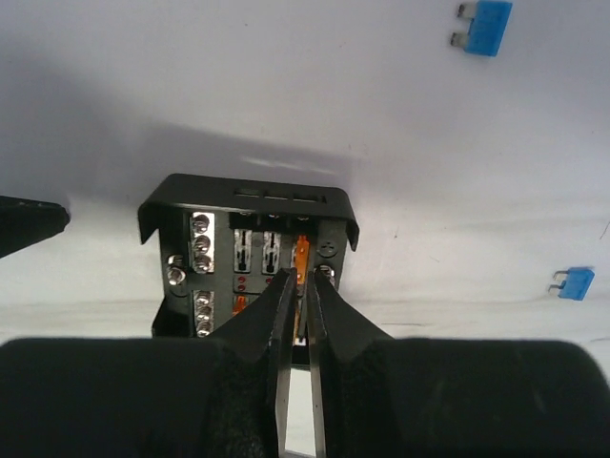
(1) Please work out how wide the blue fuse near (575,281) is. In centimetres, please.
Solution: 2.0
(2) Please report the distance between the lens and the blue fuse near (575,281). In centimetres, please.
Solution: 20.4
